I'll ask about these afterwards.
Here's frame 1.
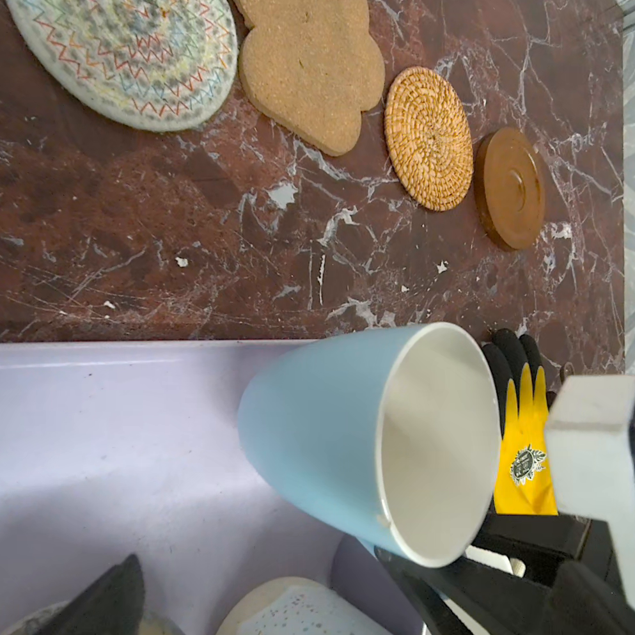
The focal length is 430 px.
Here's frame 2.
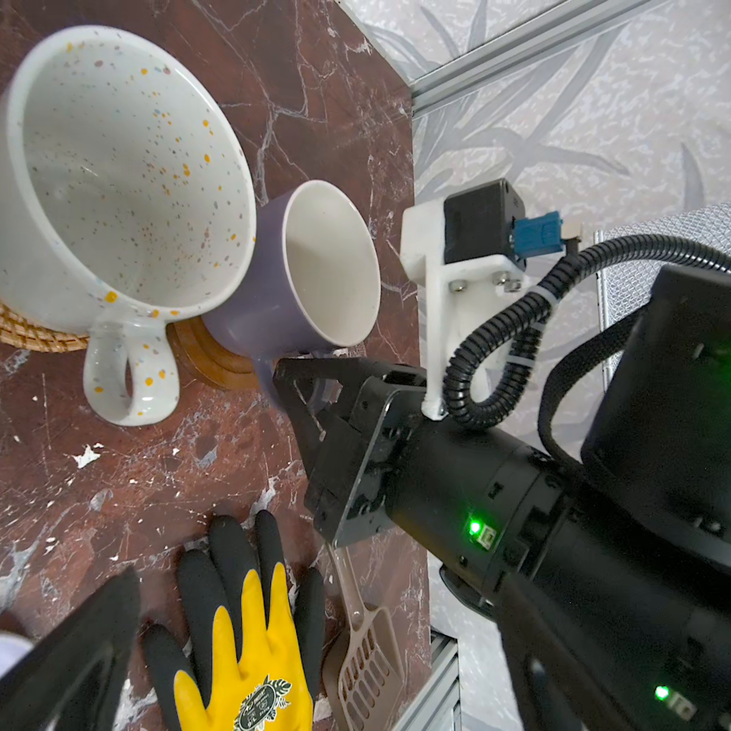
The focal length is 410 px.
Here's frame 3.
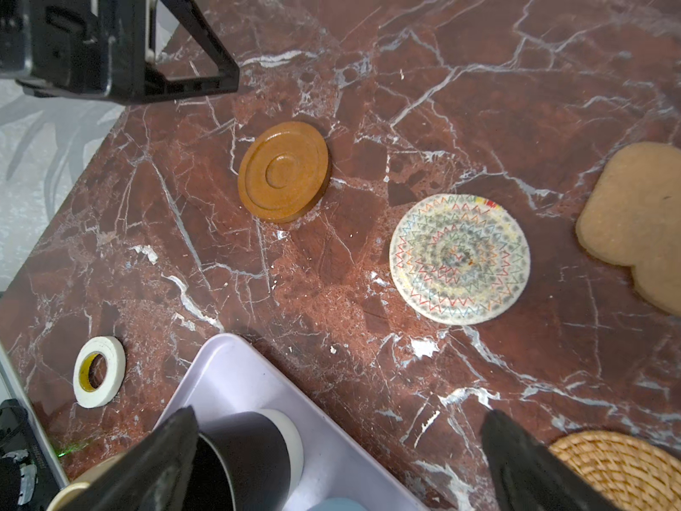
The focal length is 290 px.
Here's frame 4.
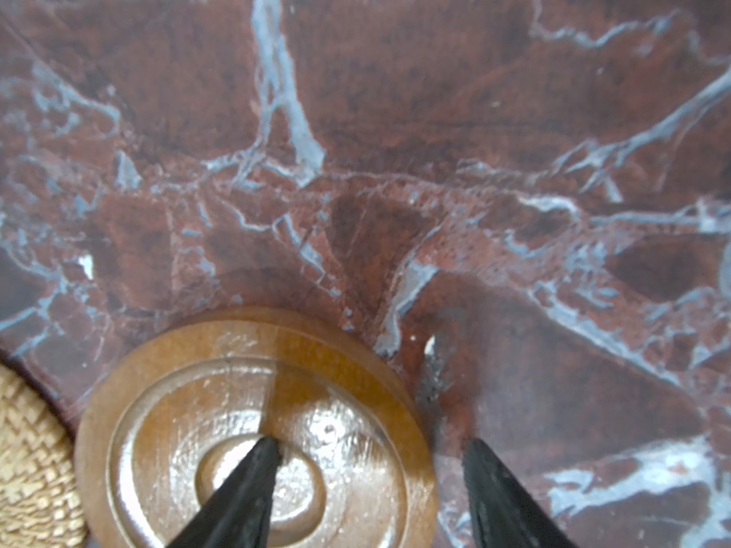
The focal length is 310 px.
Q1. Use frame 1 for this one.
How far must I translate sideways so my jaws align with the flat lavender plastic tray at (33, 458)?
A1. 5.4 inches to the left, more or less.

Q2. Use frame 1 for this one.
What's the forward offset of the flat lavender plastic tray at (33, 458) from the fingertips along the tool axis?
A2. The flat lavender plastic tray at (33, 458) is 3.5 inches ahead.

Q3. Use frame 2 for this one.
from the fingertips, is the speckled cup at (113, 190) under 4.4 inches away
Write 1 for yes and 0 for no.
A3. 0

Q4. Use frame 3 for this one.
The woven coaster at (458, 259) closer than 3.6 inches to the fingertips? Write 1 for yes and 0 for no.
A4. 0

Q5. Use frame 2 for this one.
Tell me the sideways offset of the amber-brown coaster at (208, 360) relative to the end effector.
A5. 2.6 inches to the left, approximately.

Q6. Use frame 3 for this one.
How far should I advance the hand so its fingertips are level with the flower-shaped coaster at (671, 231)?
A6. Approx. 4.7 inches.

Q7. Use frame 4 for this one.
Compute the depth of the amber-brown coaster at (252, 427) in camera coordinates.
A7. Close to 3.5 inches.

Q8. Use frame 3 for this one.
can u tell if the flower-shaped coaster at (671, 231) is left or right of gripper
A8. The answer is right.

